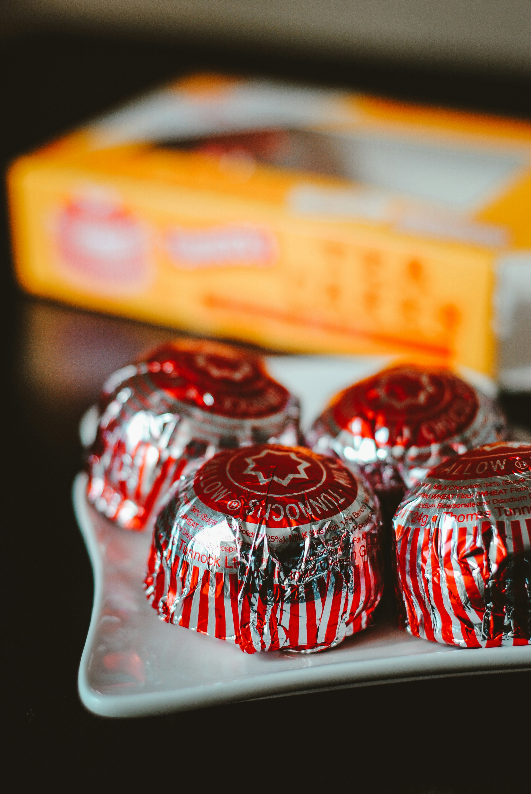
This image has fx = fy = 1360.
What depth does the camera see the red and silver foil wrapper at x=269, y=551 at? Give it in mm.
Roughly 299 millimetres.

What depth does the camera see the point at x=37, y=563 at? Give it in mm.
Roughly 354 millimetres.

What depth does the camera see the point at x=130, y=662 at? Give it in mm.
Roughly 299 millimetres.

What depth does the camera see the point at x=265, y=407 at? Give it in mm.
Roughly 351 millimetres.

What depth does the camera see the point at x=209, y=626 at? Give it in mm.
Roughly 304 millimetres.

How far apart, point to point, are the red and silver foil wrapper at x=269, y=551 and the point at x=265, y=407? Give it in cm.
Roughly 6.0 centimetres.

